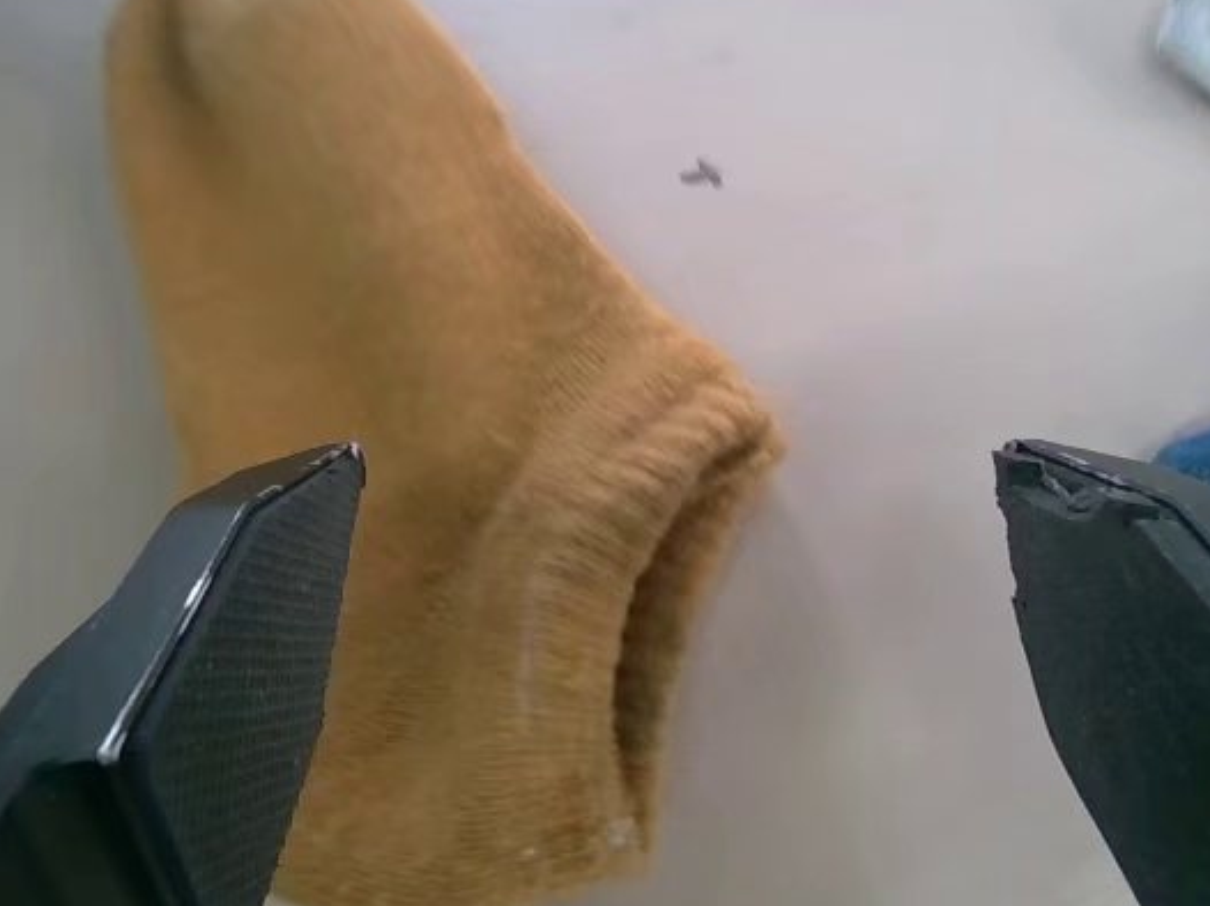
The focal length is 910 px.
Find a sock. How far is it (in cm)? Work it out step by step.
Location: (369, 272)
Edges: (185, 458), (701, 342)
Size in pixels = √((701 - 185)² + (458 - 342)²) = 529 px
Actual size ≈ 7.8 cm
Depth = focal length · actual size / size in pixels = 910 · 7.8 / 529 = 13.4 cm
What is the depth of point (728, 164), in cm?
19.4
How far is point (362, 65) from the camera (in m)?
0.151
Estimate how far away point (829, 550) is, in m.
0.139
